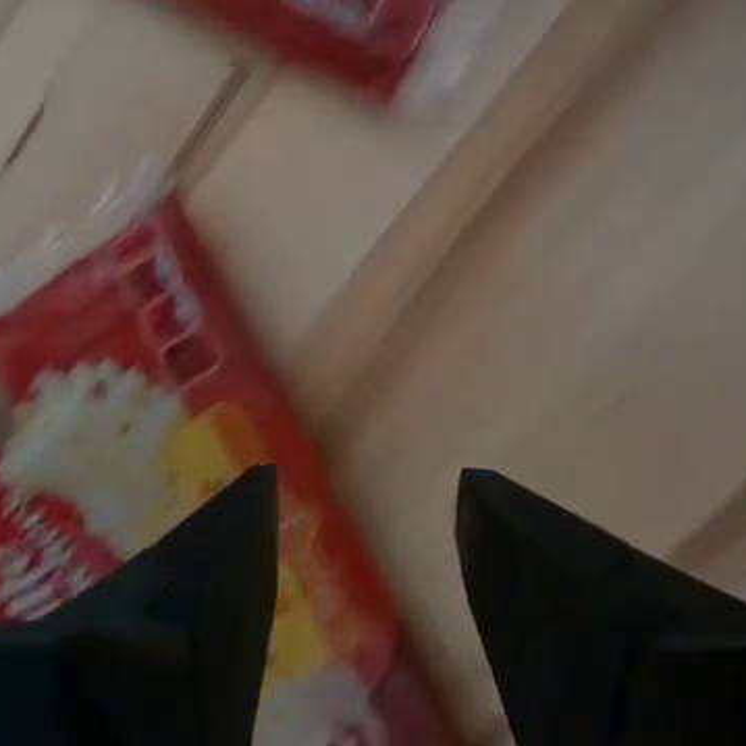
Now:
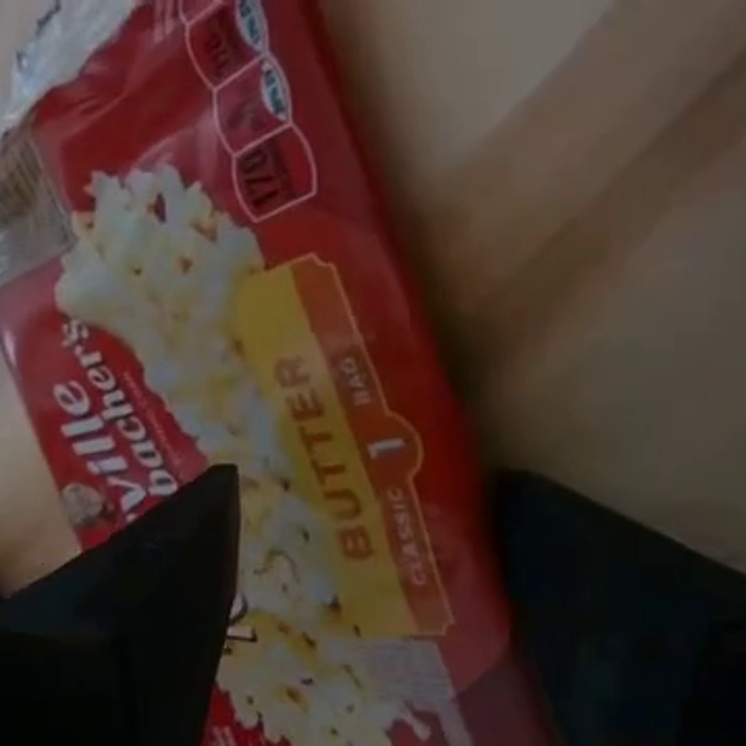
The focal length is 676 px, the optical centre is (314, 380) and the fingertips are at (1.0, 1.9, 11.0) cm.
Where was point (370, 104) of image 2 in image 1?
[246, 311]
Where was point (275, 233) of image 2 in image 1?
[195, 395]
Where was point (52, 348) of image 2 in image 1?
out of view
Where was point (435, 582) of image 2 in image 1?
[339, 615]
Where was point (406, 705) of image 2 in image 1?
[336, 723]
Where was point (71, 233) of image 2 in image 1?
[12, 423]
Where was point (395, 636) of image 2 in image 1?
[318, 667]
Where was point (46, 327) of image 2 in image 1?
out of view
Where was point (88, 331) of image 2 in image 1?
[28, 498]
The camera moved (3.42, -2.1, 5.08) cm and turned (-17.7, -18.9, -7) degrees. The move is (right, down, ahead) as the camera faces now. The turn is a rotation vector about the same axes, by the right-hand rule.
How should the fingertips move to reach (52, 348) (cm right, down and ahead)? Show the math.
Match in image 1: out of view, so can't triangulate
Estimated depth ≈ 13.0 cm
Right of the camera = (x - centre x) * depth / focal length = (52 - 314) * 13.0 / 676 = -5.0 cm
Down from the camera = (y - centre y) * depth / focal length = (348 - 380) * 13.0 / 676 = -0.6 cm
Offset = (right, down, depth) - fingertips = (-5.0, -0.6, 13.0) - (1.0, 1.9, 11.0) = (-6.0, -2.5, 2.0) cm
Between the fingers? no
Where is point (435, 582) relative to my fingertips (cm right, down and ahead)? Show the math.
Match in image 1: (339, 615)
Lens distortion: small
Without the rotation = (339, 615) rotated by (17.7, 18.9, 7) degrees = (549, 419)
Parallax in y = 419 - 582 = -163 px
Pixels from centre = 419 - 380 = 39 px
Depth = (focal length * move down - pixels from centre * move ahead) / parallax = (676 * (-2.1) - 39 * 5.08) / (-163) = (-1419.6 - 198.12) / (-163) = -1617.72 / (-163) = 9.9 cm
Right of the camera = (x - centre x) * depth / focal length = (435 - 314) * 9.9 / 676 = 1.8 cm
Down from the camera = (y - centre y) * depth / focal length = (582 - 380) * 9.9 / 676 = 3.0 cm
Offset = (right, down, depth) - fingertips = (1.8, 3.0, 9.9) - (1.0, 1.9, 11.0) = (0.8, 1.1, -1.1) cm
Between the fingers? yes
